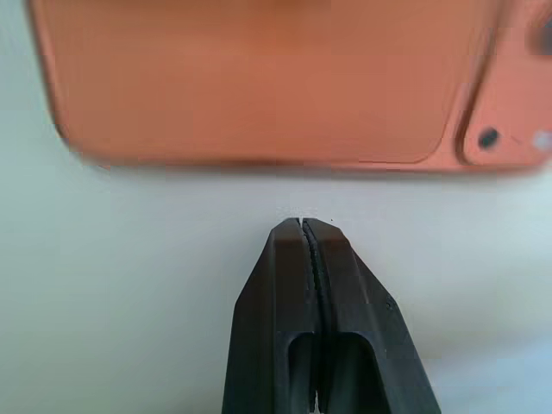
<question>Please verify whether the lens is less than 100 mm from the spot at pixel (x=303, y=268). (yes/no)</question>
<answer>yes</answer>
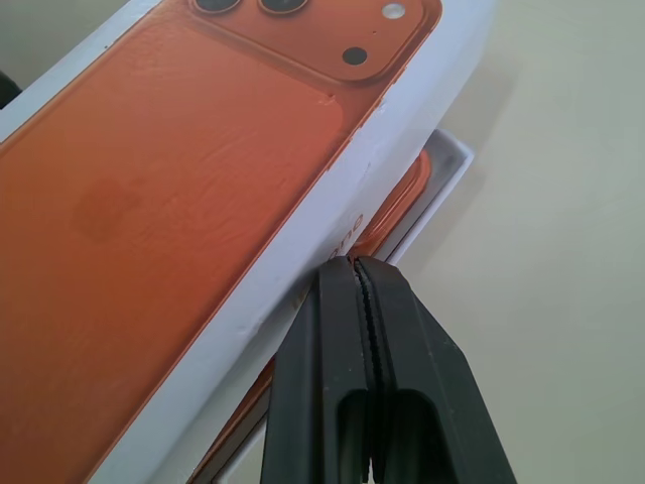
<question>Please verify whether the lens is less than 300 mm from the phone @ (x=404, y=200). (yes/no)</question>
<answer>yes</answer>
